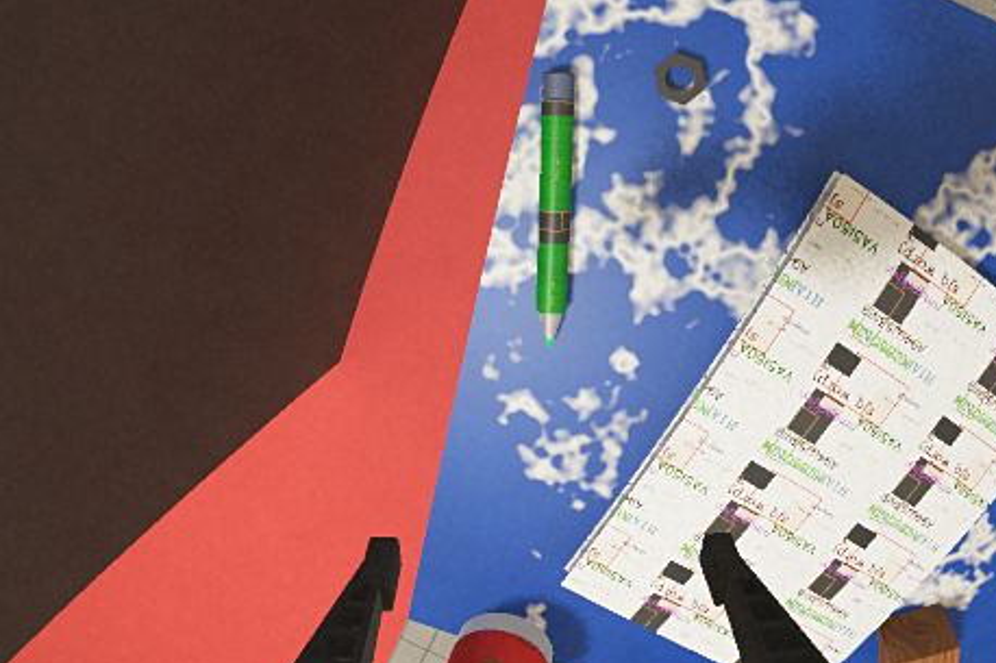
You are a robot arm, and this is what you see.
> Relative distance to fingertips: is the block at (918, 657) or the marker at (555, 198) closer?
The marker
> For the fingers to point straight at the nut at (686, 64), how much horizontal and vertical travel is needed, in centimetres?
Right by 6.1 cm, up by 11.0 cm
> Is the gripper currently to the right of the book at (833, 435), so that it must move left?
No
